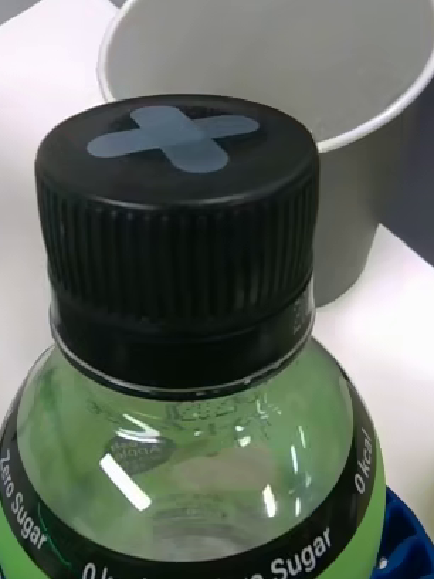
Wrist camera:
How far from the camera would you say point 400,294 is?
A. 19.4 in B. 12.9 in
A
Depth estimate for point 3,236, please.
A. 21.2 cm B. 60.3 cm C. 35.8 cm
B
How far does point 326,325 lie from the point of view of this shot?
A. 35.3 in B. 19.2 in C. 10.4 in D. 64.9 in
B
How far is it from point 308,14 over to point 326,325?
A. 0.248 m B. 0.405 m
A
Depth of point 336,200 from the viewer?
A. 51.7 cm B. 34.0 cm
B
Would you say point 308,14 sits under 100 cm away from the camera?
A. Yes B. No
A
